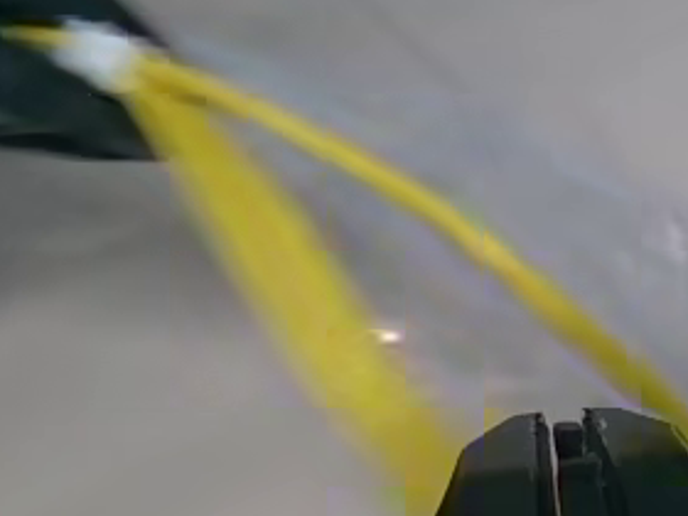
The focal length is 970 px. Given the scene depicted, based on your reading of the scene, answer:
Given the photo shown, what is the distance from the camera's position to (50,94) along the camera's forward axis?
15.7cm

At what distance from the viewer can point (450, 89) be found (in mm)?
273

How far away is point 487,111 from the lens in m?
0.27

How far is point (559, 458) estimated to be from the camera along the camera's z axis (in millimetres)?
85

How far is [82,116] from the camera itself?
166mm
